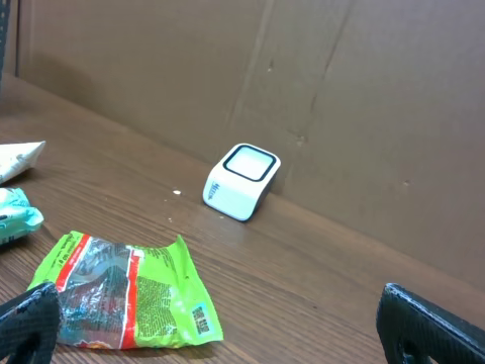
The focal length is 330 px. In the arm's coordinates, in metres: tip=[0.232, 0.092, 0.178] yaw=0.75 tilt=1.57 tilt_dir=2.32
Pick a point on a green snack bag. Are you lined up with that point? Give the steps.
Green snack bag: pixel (133, 296)
Spot straight below the gripper: below the picture
Gap right in the picture ≈ -0.036 m
Gap up in the picture ≈ 0.148 m
Picture right, in the arm's axes = (cos(yaw), sin(yaw)) = (cos(0.75), sin(0.75)) = (0.732, 0.682)
Picture up, in the arm's axes = (-sin(yaw), cos(yaw)) = (-0.682, 0.732)
Move = gap right × picture right + gap up × picture up = -0.036 × (0.732, 0.682) + 0.148 × (-0.682, 0.732) = (-0.127, 0.084) m
Goal = tip + move = (0.232, 0.092) + (-0.127, 0.084) = (0.105, 0.176) m
Length of the move = √((-0.127)² + 0.084²) = 0.152 m
Lined up (within 0.02 m)? 0.152 ≥ 0.02, so no
